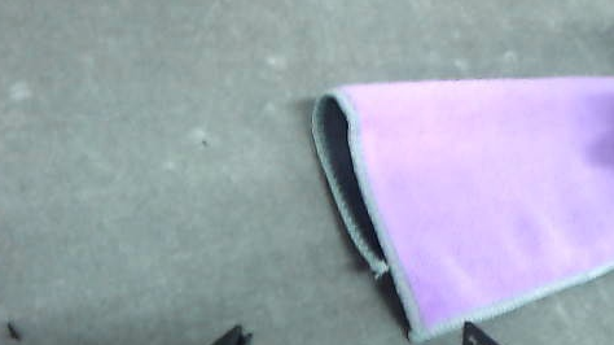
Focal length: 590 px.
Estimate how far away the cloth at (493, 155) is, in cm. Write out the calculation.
Actual size ≈ 13.2 cm
Edge pixels: (465, 81), (545, 294)
Size in the image = √((545 - 465)² + (294 - 81)²) = 228 px
Distance from the camera = focal length · actual size / size in the image = 590 · 13.2 / 228 = 34.2 cm
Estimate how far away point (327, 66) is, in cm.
34.0
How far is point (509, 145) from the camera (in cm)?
35.3
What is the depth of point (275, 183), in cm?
29.1
